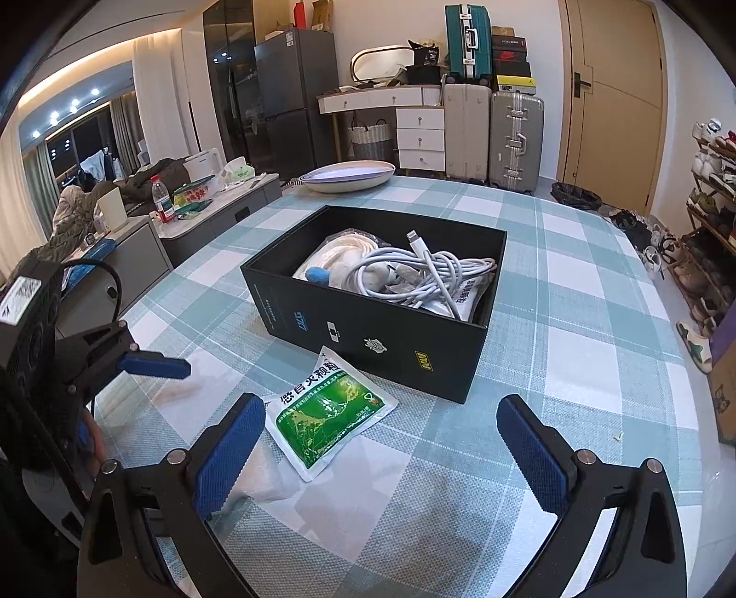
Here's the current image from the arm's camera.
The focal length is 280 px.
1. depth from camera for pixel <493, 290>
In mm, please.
~153 mm
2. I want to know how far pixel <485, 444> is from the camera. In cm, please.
~15.9 cm
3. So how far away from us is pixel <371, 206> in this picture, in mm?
~448 mm
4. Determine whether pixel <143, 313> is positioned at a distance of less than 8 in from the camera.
No
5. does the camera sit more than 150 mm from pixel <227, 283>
Yes
